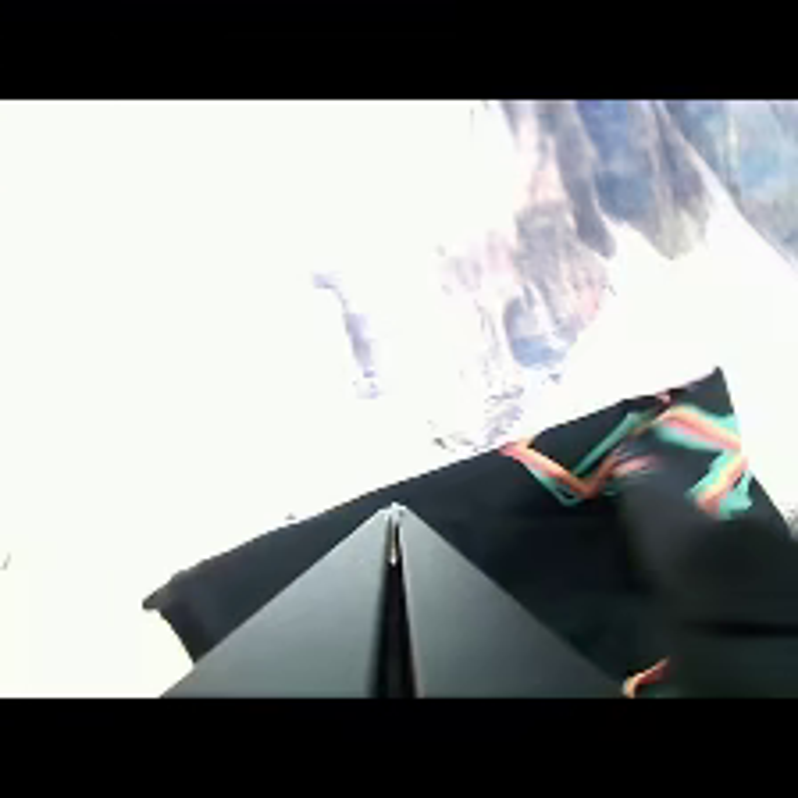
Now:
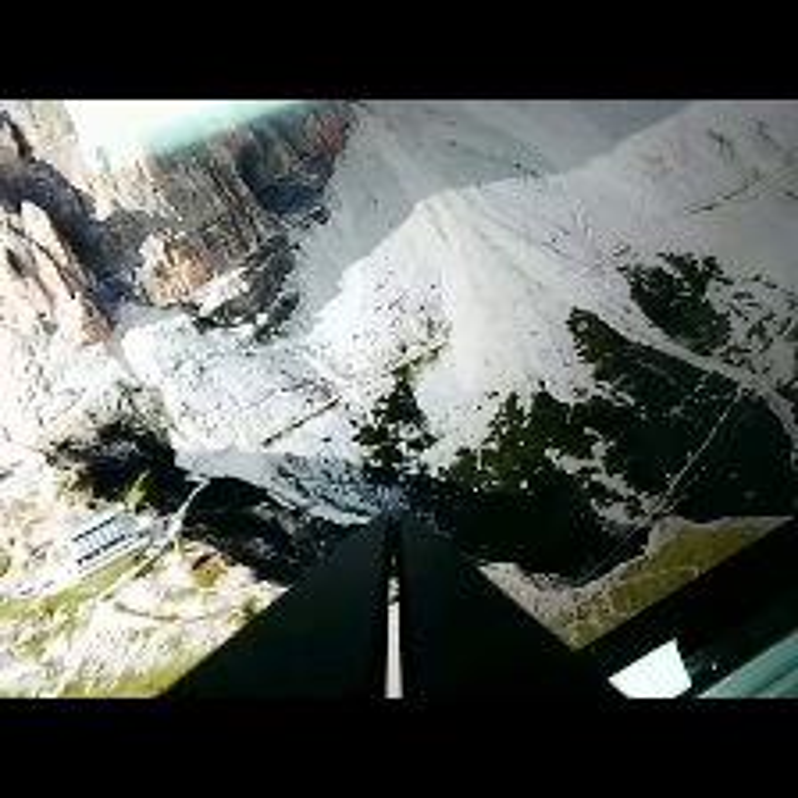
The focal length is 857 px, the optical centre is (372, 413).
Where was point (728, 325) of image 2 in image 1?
out of view
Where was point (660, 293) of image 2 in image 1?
out of view
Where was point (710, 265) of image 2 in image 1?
out of view
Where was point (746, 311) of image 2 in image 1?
out of view
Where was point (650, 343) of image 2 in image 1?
out of view
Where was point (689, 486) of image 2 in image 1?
out of view
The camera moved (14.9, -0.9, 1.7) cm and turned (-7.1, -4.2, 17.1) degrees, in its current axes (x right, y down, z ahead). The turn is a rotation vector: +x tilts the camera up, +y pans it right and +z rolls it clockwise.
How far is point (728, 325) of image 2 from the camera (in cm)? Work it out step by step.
Same point in image 1: out of view, so can't triangulate
Depth: about 52.8 cm
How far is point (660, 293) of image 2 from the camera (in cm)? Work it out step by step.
Same point in image 1: out of view, so can't triangulate
Depth: about 51.4 cm
